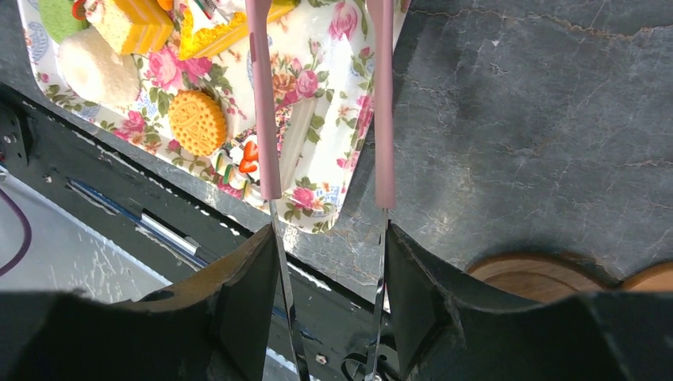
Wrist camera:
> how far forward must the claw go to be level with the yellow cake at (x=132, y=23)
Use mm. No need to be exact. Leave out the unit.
124
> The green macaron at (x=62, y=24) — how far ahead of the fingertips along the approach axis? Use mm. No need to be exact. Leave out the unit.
183
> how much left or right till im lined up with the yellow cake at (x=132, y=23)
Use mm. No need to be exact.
119 left
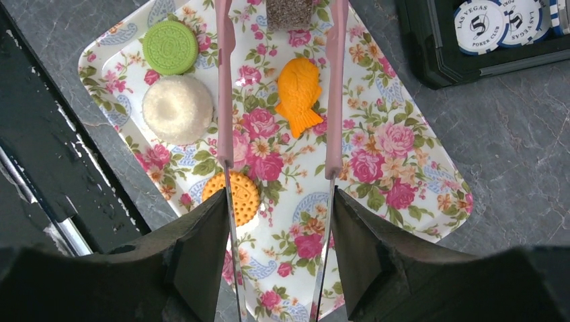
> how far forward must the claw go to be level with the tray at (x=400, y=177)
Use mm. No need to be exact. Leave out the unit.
69
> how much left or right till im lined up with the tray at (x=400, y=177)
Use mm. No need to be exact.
104 right
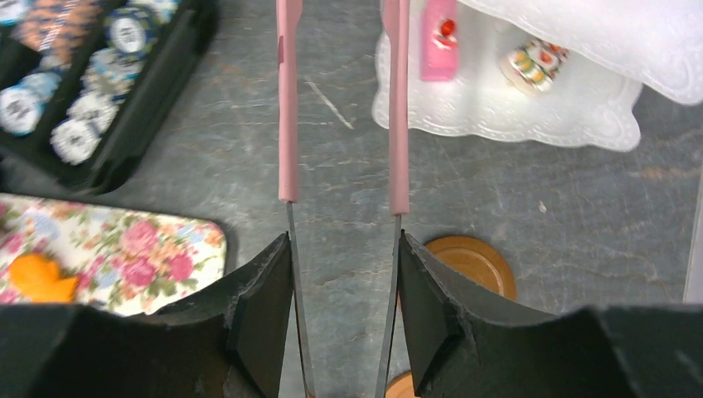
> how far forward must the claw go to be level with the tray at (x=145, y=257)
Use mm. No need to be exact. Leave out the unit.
91
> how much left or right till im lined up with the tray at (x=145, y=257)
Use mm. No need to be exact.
194 left
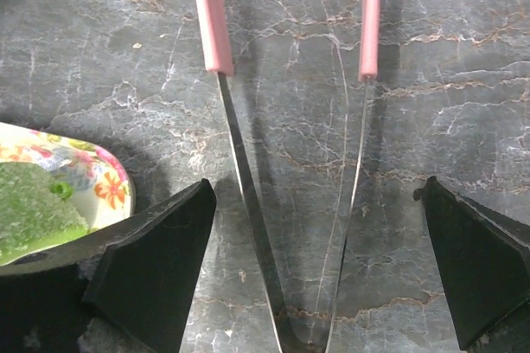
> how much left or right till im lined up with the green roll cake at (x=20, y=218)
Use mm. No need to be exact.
99 left
